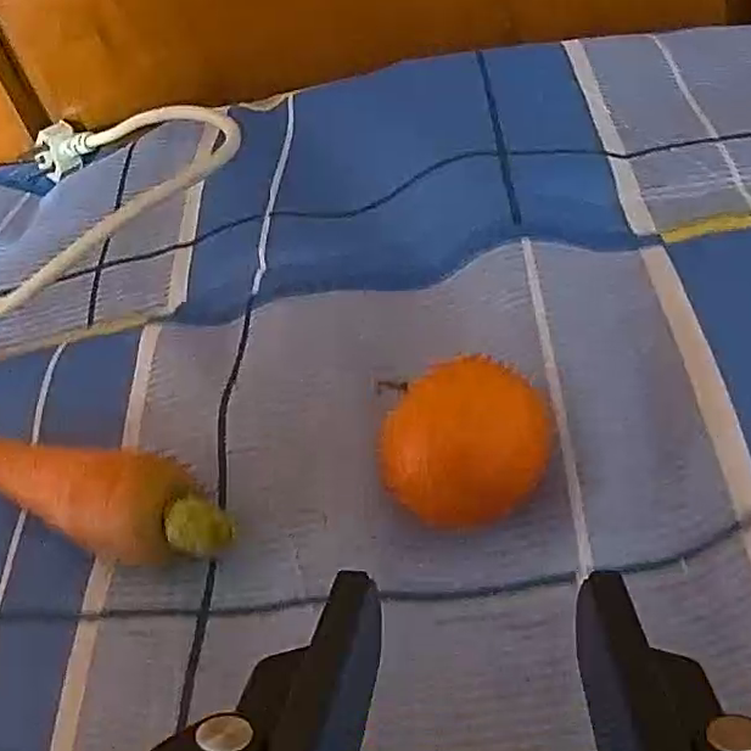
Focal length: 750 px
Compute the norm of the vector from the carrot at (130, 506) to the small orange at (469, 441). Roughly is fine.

Approximately 3 inches.

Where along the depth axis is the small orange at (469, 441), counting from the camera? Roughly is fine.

Approximately 6 inches.

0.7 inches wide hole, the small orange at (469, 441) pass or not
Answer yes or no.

No.

